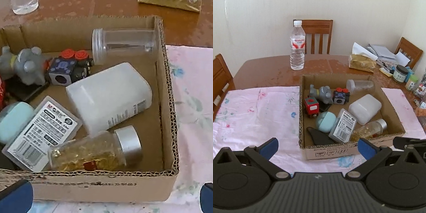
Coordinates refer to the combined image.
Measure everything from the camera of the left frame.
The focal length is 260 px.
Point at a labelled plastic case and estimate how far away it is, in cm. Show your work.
Location: (44, 133)
Endpoints: (21, 166), (65, 109)
Size in pixels = √((65 − 21)² + (166 − 109)²) = 72 px
Physical size ≈ 8.4 cm
Distance = focal length × physical size / size in pixels = 260 × 8.4 / 72 = 30.3 cm
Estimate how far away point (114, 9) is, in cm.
49.4
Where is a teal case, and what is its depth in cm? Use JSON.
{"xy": [13, 121], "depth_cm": 29.3}
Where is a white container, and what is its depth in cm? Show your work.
Location: (109, 97)
Endpoints: (76, 113), (144, 78)
Size in pixels = √((144 − 76)² + (113 − 78)²) = 76 px
Physical size ≈ 8.7 cm
Distance = focal length × physical size / size in pixels = 260 × 8.7 / 76 = 29.8 cm
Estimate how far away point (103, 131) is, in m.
0.270
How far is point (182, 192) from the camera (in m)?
0.280
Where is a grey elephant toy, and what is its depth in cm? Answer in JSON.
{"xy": [27, 64], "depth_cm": 31.9}
